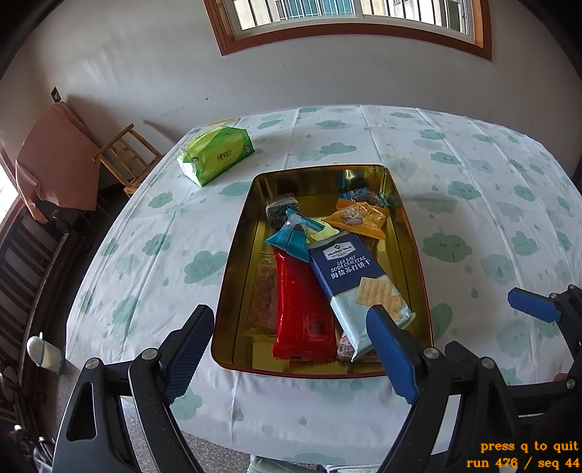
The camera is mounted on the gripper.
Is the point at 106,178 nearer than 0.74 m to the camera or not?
No
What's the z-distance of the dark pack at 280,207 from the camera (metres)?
Roughly 0.240 m.
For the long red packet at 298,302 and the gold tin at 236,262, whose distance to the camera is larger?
Looks like the gold tin.
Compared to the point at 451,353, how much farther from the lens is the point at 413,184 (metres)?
By about 0.188 m.
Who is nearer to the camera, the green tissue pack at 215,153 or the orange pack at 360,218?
The orange pack is nearer.
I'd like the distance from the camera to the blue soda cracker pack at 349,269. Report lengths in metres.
Looks like 0.188 m.
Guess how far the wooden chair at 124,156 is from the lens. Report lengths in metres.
Roughly 1.164 m from the viewpoint.
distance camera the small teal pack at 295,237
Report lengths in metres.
About 0.205 m from the camera.
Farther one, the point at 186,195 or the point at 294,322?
I think the point at 186,195.
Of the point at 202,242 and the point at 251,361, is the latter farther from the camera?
No
